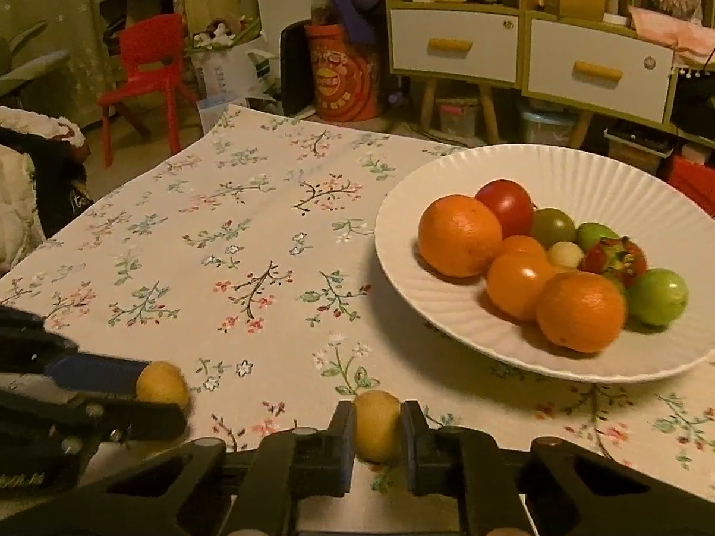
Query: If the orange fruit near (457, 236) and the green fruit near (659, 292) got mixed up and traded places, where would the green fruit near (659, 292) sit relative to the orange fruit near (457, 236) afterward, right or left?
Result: Left
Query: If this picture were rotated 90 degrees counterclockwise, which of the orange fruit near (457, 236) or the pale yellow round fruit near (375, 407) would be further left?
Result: The orange fruit
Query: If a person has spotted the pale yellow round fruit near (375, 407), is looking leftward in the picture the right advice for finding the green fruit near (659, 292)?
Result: No
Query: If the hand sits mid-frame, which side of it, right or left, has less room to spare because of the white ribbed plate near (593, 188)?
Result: Right
